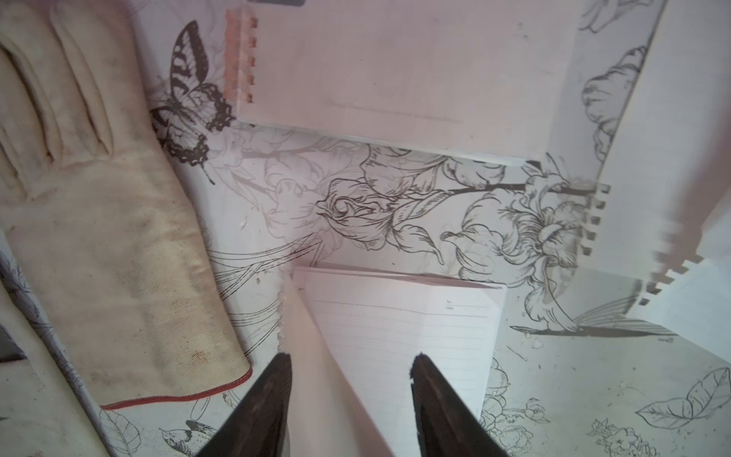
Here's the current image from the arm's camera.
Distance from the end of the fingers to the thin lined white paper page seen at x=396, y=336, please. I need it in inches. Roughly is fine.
about 4 inches
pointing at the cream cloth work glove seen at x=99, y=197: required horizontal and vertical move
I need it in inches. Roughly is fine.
left by 6 inches, then up by 1 inch
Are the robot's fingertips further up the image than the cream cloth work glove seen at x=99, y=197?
no
